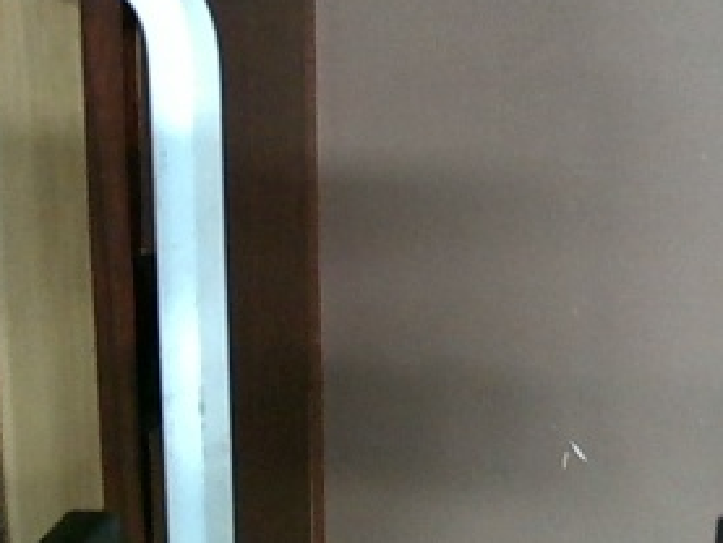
Give the depth of the drawer at (30, 338) relative to the camera. (Unit: centimetres) Use a full sentence. Answer: The distance between the lens and the drawer at (30, 338) is 18 centimetres.
Compute the depth of the surface at (413, 523) in camera coordinates. (Unit: centimetres) Use a full sentence. Answer: The surface at (413, 523) appears at a camera distance of 35 centimetres.
I'm wondering how far the drawer at (30, 338) is from the surface at (599, 413). (Unit: centimetres) Use a full sentence. Answer: The distance from the surface at (599, 413) to the drawer at (30, 338) is 19 centimetres.
Range to the surface at (619, 374) in centimetres? Use a full sentence. Answer: From where the picture was taken, the surface at (619, 374) is about 31 centimetres away.
Calculate the distance from the surface at (413, 523) to the surface at (340, 87). (Unit: centimetres) Use a full sentence. Answer: The segment joining the surface at (413, 523) and the surface at (340, 87) has a length of 15 centimetres.
